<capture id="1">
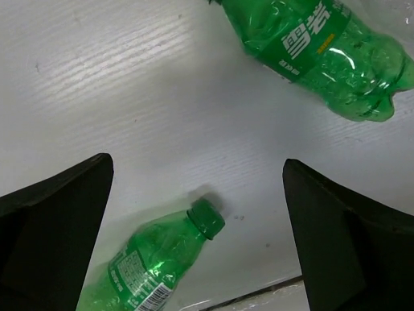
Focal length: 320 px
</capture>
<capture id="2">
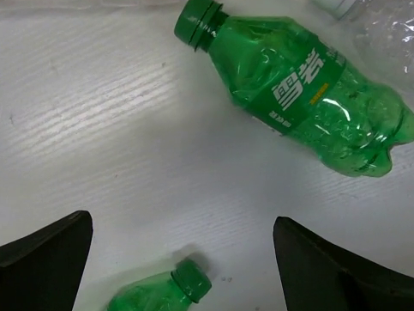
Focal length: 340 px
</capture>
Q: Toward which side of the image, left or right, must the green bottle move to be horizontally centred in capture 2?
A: Left
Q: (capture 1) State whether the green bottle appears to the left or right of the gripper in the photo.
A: Right
